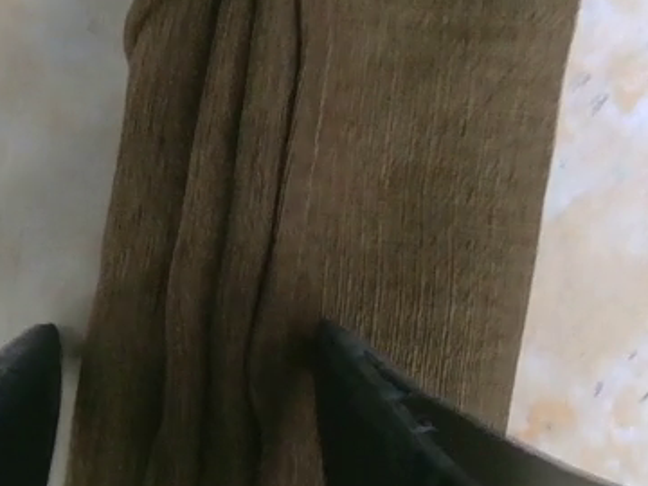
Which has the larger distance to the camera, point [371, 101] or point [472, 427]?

Point [371, 101] is the farther one.

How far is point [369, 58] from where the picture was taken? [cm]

Roughly 14.6 centimeters from the viewpoint.

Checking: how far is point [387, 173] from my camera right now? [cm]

14.9 centimeters or so.

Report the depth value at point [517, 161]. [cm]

15.5 centimeters, roughly.

